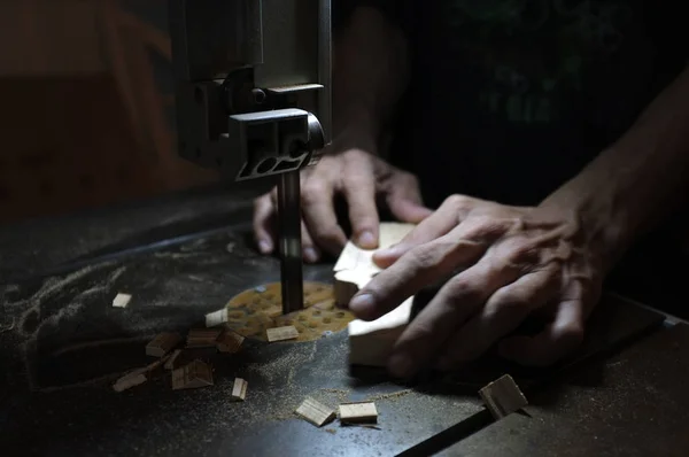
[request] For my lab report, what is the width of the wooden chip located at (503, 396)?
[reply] about 2.6 centimeters
